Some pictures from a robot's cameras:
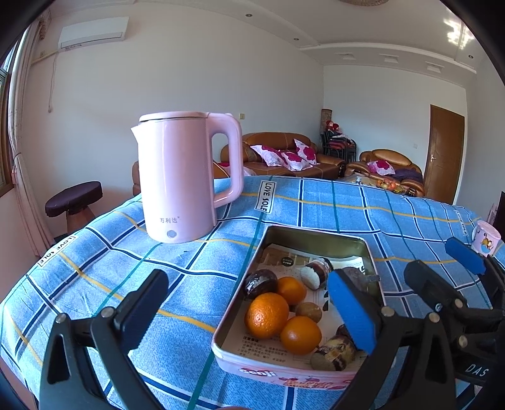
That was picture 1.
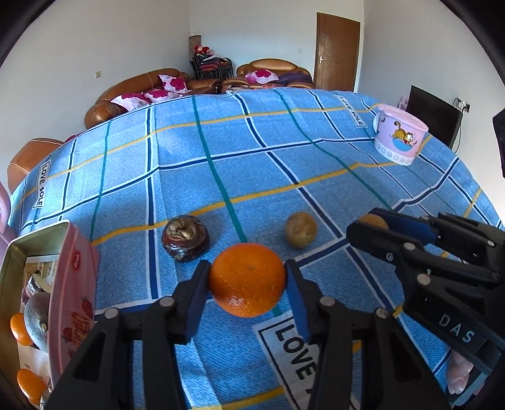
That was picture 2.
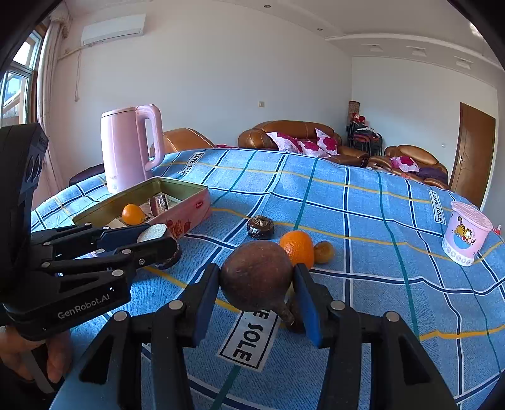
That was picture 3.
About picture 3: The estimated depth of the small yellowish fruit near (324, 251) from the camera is 8.2 inches.
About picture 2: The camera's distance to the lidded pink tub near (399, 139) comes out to 8.8 inches.
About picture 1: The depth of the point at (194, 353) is 5.6 inches.
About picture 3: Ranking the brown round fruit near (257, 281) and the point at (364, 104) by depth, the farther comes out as the point at (364, 104).
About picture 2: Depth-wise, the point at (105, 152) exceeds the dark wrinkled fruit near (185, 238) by 3.6 inches.
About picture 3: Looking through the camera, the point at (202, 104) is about 82.4 inches away.
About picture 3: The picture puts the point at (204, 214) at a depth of 11.7 inches.
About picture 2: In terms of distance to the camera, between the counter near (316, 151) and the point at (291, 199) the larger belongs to the counter near (316, 151).
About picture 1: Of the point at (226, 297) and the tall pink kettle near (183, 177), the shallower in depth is the point at (226, 297).
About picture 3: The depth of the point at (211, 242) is 9.7 inches.
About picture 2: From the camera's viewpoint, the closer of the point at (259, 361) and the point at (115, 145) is the point at (259, 361).
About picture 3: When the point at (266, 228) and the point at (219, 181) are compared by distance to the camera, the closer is the point at (266, 228).
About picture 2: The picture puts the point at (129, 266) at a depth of 5.4 inches.
